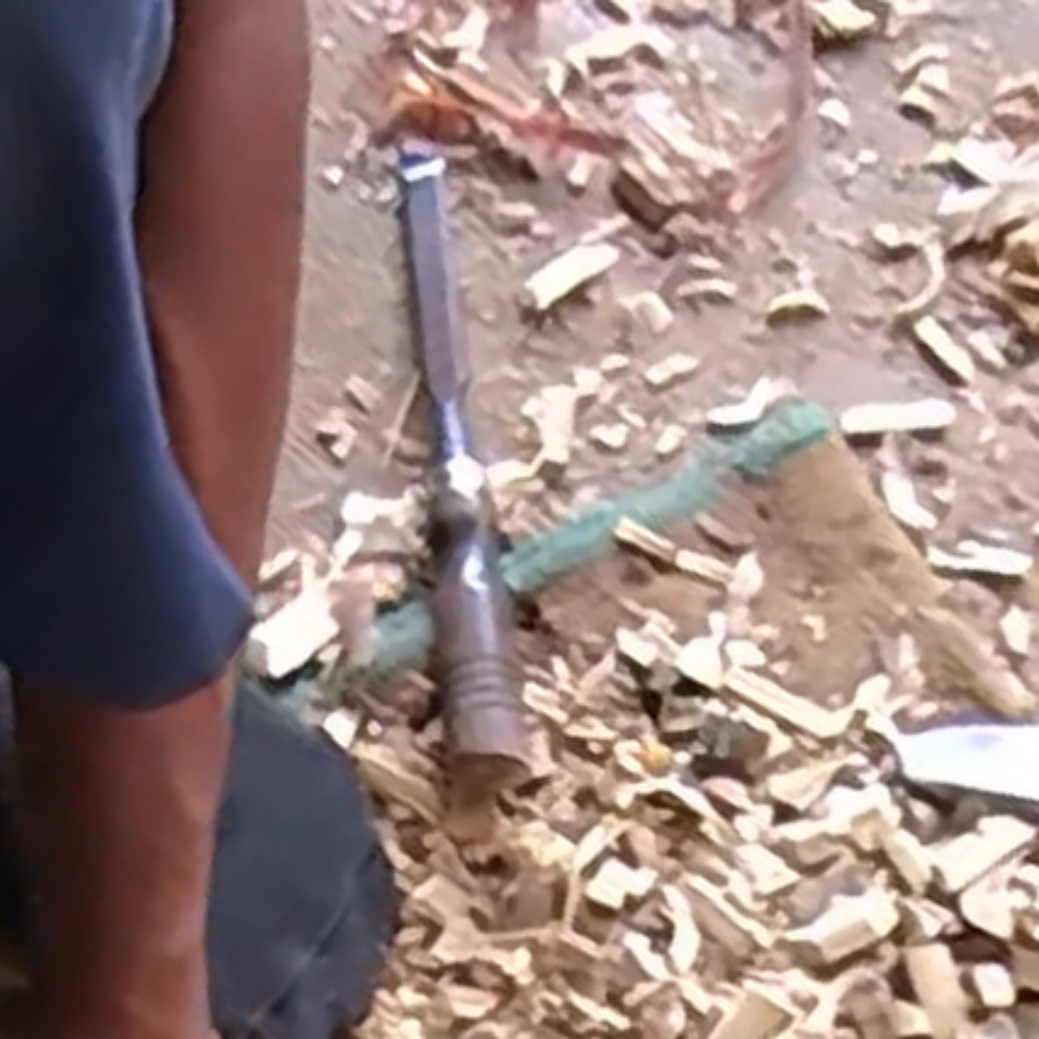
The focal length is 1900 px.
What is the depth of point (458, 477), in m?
0.61
